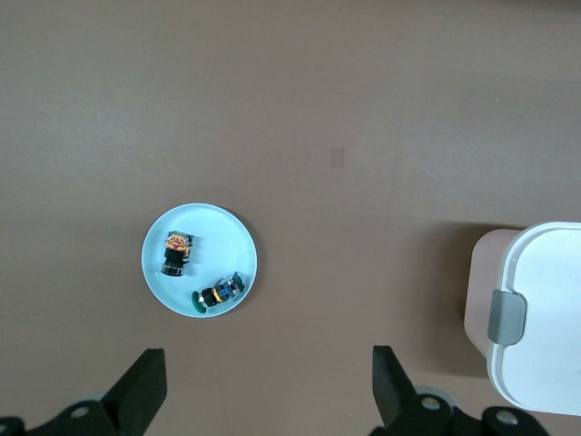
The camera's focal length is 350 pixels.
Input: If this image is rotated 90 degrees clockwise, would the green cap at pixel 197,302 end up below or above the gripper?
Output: above
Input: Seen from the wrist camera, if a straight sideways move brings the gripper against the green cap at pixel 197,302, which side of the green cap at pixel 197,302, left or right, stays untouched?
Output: left
